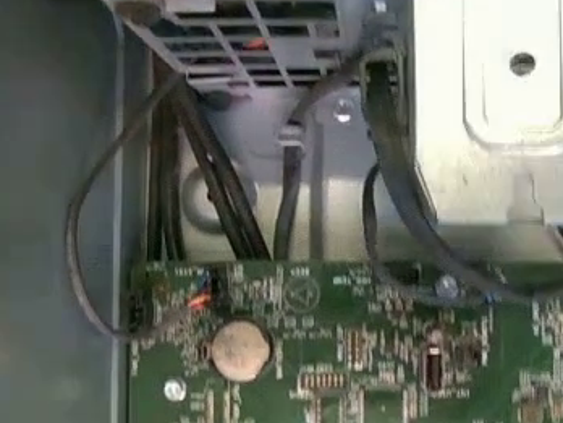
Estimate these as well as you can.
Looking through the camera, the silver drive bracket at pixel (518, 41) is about 13.9 centimeters away.
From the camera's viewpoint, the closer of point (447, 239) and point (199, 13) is point (199, 13).
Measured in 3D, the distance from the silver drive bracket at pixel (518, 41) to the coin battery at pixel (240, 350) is 13.5 centimeters.
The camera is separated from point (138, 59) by 23.4 centimeters.
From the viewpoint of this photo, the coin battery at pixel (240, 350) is 21.9 centimeters away.
